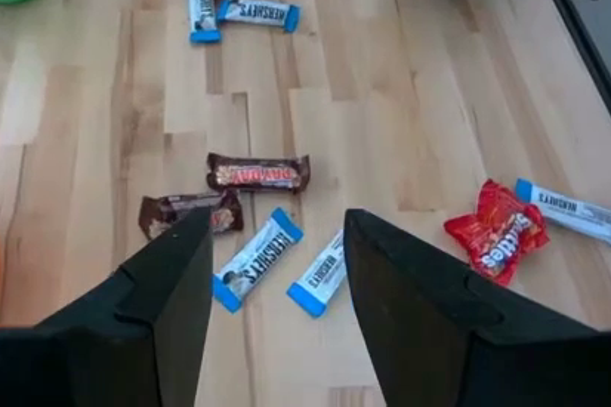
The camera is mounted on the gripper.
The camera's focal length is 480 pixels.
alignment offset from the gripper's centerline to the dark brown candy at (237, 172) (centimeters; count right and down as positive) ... -1.1, 12.0
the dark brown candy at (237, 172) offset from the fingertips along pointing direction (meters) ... 0.312
